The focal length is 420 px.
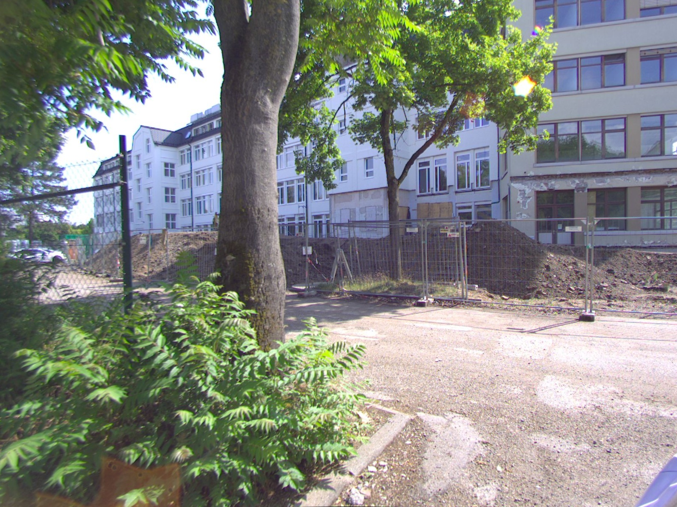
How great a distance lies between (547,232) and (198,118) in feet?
88.7

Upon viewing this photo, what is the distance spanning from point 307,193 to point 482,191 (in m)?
20.3

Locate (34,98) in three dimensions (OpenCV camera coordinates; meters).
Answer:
(-1.79, -0.88, 2.53)

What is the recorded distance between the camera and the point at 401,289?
11.1 meters

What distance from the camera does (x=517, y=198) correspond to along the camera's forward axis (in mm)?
26165

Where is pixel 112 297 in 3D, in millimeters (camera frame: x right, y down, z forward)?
(-1563, 292, 2960)

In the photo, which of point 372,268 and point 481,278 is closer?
point 481,278

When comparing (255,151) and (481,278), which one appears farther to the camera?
(481,278)

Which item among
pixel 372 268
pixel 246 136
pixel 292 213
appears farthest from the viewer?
pixel 292 213

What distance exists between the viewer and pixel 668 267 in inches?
570

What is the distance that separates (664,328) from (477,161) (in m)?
28.1

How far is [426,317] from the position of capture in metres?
8.38

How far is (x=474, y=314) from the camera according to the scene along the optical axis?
861cm

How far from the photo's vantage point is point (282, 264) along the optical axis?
14.8 meters

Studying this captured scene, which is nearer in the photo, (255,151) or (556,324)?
(255,151)

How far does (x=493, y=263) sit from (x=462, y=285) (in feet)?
10.7

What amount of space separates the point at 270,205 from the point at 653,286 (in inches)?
1721

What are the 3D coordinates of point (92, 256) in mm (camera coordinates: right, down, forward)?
(-1867, 23, 3251)

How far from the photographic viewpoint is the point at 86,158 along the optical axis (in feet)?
10.5

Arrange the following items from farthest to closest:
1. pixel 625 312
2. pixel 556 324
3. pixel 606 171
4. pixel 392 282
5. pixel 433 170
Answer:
pixel 433 170 > pixel 606 171 > pixel 392 282 > pixel 625 312 > pixel 556 324

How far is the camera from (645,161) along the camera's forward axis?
24219mm

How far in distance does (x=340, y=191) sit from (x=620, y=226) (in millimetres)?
22424

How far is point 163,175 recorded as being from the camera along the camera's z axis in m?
67.0
